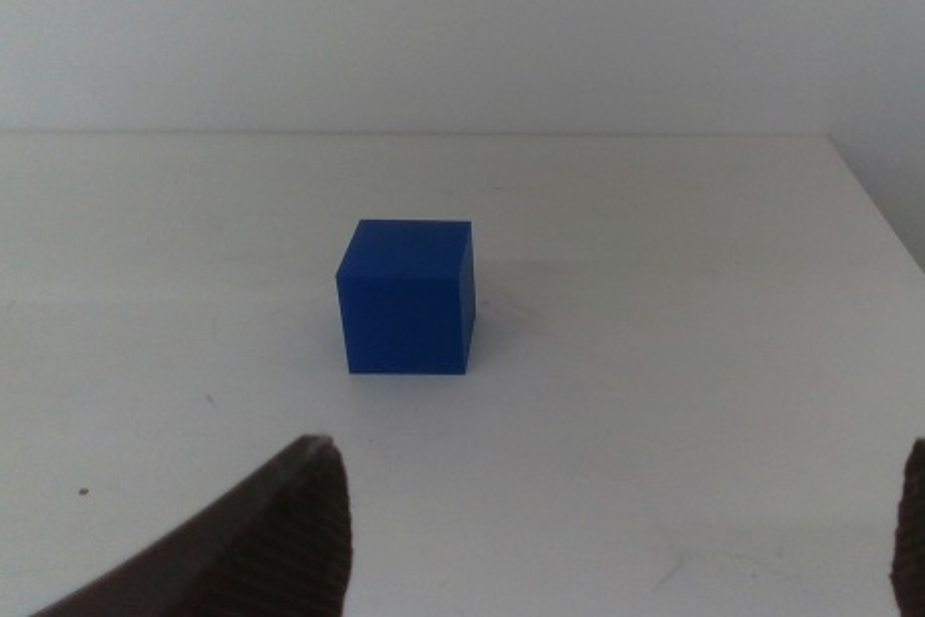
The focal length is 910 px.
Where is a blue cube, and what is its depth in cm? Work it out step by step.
Position in the image: (404, 277)
Edge pixels: (406, 220), (406, 372)
Apparent size = 372 - 220 = 152 px
Actual size ≈ 6.9 cm
Depth = focal length · actual size / apparent size = 910 · 6.9 / 152 = 41.3 cm
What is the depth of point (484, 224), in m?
0.536
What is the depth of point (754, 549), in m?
0.324
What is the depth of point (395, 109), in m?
0.654
